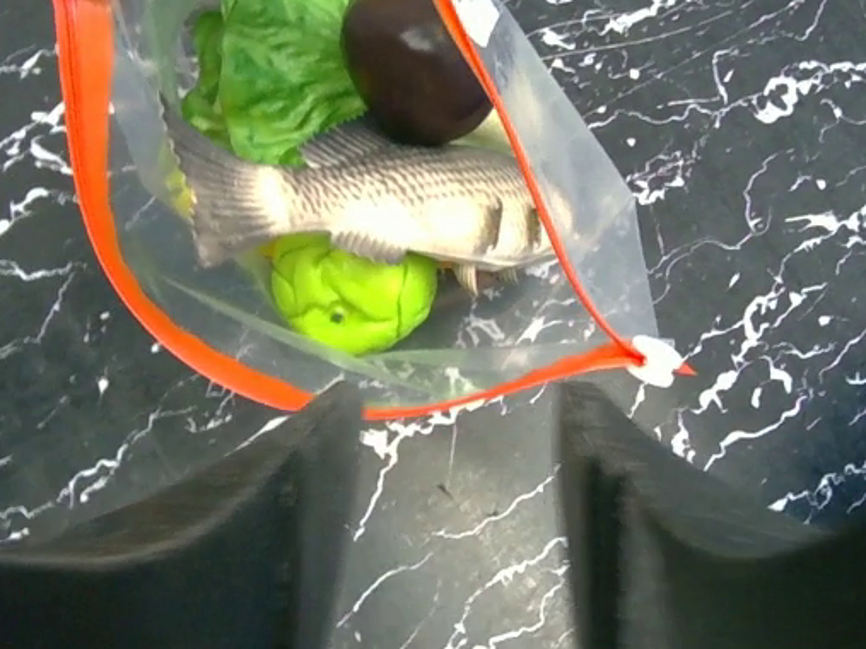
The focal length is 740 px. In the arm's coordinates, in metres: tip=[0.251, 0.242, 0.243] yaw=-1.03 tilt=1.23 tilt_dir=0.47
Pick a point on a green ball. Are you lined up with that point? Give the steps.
Green ball: pixel (354, 301)
Where the gripper would land if lowered straight down: (390, 500)
Offset right in the picture ~ -0.021 m
Offset up in the picture ~ 0.063 m
Picture right, in the arm's axes = (cos(yaw), sin(yaw)) = (cos(-1.03), sin(-1.03)) = (0.515, -0.857)
Picture up, in the arm's axes = (-sin(yaw), cos(yaw)) = (0.857, 0.515)
Move = offset right * picture right + offset up * picture up = -0.021 * (0.515, -0.857) + 0.063 * (0.857, 0.515) = (0.043, 0.050) m
New position = tip + move = (0.251, 0.242) + (0.043, 0.050) = (0.294, 0.292) m
Length of the move = sqrt(0.043**2 + 0.050**2) = 0.066 m
Lined up (within 0.02 m)? 0.066 >= 0.02, so no
